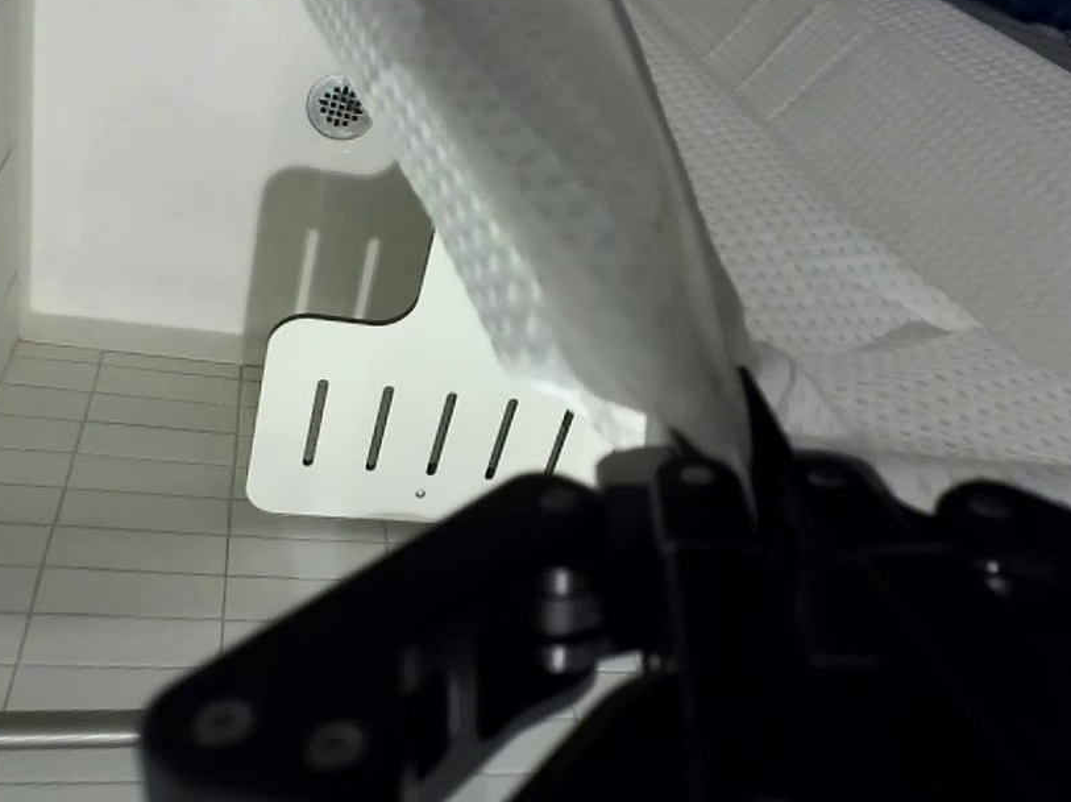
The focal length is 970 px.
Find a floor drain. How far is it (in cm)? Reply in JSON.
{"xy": [340, 119], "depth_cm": 161.2}
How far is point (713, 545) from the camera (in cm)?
10.3
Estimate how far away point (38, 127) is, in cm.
150.8
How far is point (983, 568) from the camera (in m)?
0.111
